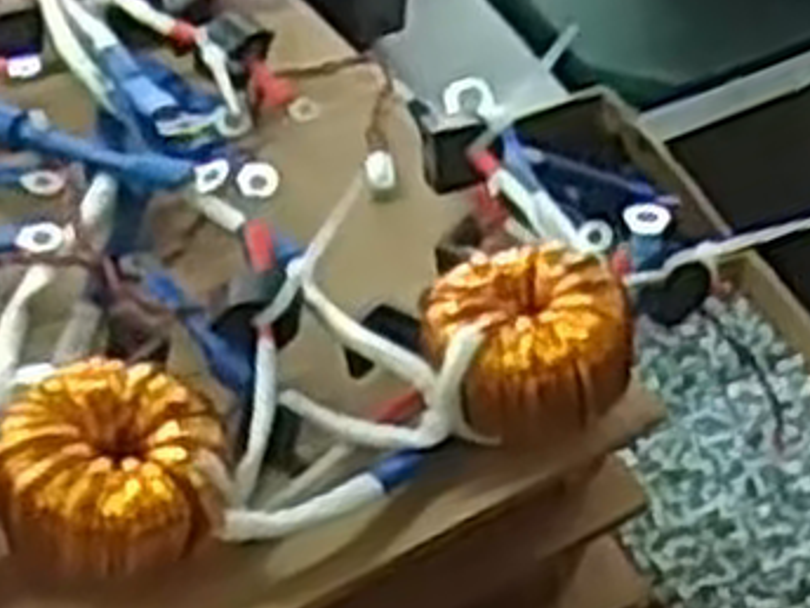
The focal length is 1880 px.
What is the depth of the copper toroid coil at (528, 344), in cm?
56.6
